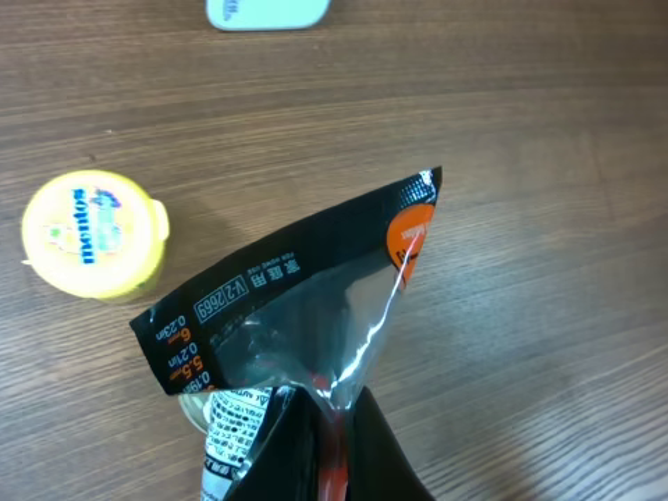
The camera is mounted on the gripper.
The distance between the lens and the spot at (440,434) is 334 mm.
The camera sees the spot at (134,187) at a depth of 201 mm.
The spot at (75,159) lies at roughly 278 mm from the camera.
